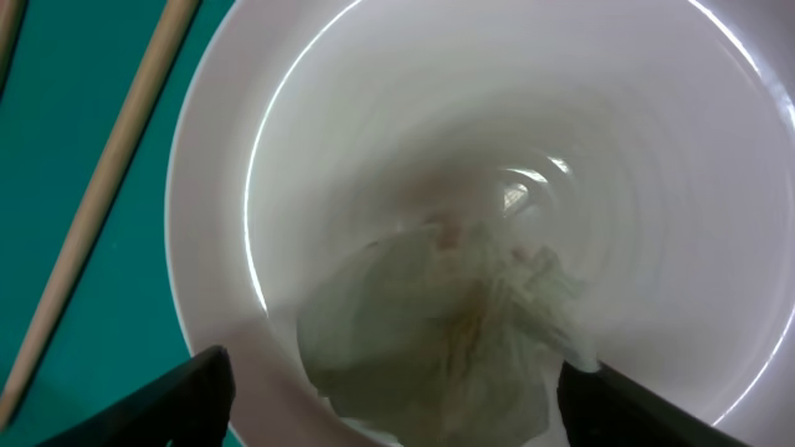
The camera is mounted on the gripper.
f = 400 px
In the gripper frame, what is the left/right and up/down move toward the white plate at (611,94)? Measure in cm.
right by 6.2, then up by 5.7

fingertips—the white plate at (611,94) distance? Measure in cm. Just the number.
9.6

